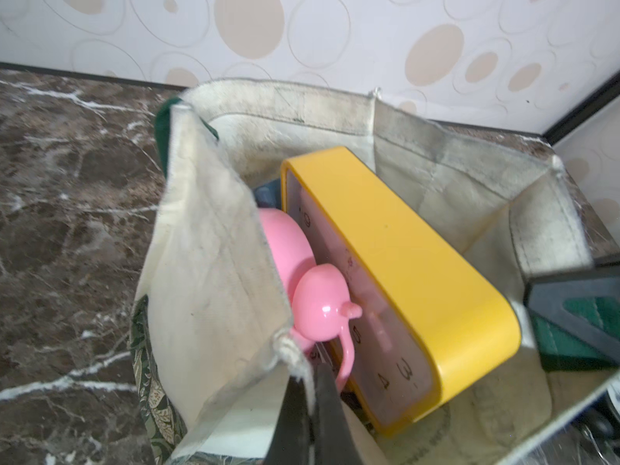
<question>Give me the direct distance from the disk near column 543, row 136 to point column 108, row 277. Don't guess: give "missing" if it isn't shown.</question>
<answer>missing</answer>
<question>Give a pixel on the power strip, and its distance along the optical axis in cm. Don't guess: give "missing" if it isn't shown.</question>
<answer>missing</answer>
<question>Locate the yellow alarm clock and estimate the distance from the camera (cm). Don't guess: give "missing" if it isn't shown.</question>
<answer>column 403, row 257, 13.0 centimeters</answer>
